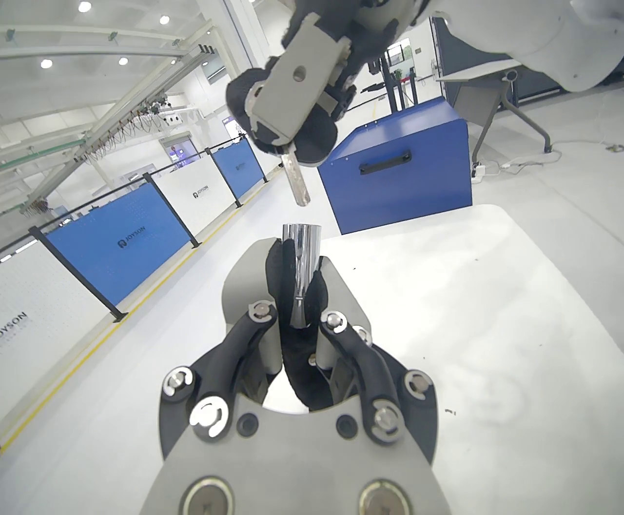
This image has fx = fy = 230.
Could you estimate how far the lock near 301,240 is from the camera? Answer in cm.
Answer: 12cm
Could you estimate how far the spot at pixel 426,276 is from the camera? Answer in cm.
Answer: 47cm
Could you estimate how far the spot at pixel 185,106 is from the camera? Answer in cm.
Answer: 571cm
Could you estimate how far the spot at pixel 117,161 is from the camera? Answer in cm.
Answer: 505cm
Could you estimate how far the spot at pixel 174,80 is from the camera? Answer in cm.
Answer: 496cm
